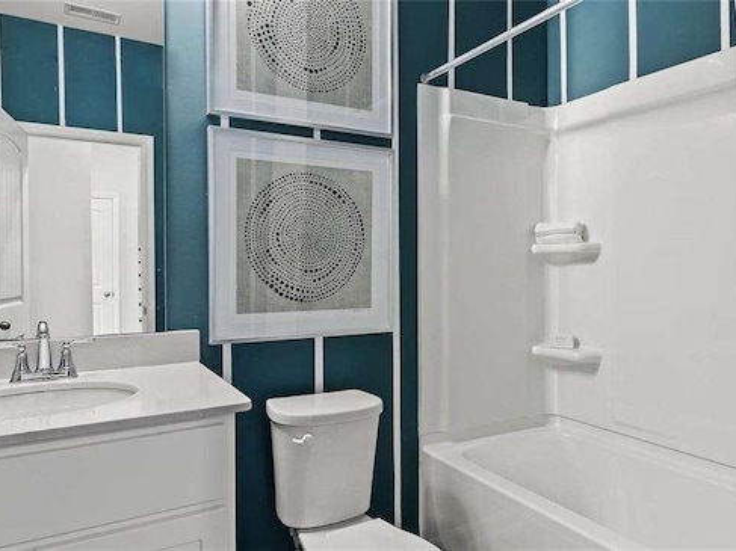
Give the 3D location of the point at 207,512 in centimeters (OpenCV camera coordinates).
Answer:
(-35, 52, 119)

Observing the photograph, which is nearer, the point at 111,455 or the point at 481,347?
the point at 111,455

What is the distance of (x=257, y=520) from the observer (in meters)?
1.74

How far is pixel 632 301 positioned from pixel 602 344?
22cm

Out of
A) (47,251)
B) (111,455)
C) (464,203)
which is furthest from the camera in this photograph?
(464,203)

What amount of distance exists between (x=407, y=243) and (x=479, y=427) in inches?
30.5

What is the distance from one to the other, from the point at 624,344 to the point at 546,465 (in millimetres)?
546

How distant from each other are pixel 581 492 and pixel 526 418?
0.34m

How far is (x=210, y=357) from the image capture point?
167cm

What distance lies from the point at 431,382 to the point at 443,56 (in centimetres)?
124

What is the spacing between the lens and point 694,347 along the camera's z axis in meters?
1.83

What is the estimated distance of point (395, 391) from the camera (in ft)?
6.56

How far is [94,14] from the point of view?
1538 mm

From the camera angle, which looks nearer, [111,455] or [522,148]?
[111,455]

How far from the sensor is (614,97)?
2048 millimetres

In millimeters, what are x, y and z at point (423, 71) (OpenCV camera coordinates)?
(207, -760, 2053)

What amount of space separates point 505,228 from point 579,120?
52cm

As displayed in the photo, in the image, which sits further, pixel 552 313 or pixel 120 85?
pixel 552 313

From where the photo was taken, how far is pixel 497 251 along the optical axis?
219 cm

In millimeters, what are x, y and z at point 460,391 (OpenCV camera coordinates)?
(348, 441, 2089)

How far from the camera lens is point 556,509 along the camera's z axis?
1.53 metres

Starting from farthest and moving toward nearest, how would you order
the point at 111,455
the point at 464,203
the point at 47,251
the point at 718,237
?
the point at 464,203
the point at 718,237
the point at 47,251
the point at 111,455

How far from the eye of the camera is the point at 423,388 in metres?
2.04
